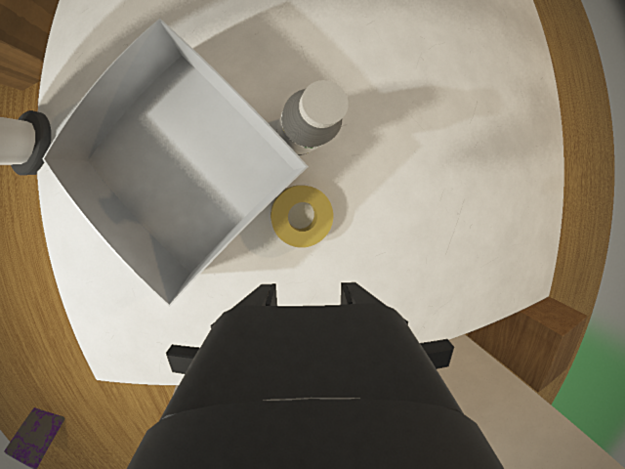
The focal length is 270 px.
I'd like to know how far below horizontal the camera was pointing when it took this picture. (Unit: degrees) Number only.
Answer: 74
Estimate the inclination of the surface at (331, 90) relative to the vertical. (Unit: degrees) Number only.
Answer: 90
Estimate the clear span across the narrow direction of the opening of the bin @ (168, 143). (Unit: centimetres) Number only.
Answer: 17
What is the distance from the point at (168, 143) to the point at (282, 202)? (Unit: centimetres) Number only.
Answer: 15
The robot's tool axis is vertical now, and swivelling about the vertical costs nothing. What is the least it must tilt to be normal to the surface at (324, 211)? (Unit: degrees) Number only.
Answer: 0
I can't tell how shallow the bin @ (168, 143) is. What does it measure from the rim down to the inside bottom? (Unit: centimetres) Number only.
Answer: 8
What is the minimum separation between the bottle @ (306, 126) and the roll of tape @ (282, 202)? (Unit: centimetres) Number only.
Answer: 3
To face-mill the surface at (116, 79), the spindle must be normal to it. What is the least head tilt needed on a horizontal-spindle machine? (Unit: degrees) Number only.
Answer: 0
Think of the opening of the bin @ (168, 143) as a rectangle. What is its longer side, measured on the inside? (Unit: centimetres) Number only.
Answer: 20
